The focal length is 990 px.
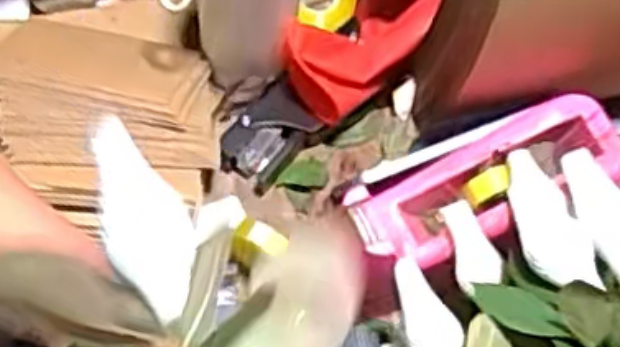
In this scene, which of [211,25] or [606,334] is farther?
[211,25]

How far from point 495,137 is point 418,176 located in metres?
0.058

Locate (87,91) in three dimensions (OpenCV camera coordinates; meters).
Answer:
(-0.153, -0.057, 0.680)

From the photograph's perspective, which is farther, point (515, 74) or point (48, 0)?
point (48, 0)

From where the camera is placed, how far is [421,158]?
25.91 inches

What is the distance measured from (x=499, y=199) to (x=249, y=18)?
0.804 ft

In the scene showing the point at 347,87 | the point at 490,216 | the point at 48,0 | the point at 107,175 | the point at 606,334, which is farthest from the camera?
the point at 48,0

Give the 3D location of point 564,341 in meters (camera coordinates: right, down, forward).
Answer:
(0.137, 0.090, 0.533)

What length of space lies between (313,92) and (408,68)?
0.245 feet

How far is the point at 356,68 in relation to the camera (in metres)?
0.701

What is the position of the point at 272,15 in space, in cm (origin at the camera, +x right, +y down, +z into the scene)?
(-2.8, -11.7, 74.0)

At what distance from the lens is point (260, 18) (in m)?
0.746

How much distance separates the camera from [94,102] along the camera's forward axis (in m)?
0.677

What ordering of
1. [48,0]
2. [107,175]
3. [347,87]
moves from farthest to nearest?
1. [48,0]
2. [347,87]
3. [107,175]

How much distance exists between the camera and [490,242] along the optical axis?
0.628 meters

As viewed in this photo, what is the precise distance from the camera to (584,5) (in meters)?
0.594

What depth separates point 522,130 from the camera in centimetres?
65.4

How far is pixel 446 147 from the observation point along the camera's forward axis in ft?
2.177

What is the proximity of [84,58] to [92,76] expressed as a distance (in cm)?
3.4

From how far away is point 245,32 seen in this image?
0.757 metres

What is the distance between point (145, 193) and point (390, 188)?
0.285m

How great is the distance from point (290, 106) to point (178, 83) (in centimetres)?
9.2

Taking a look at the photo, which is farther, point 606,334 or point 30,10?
point 30,10
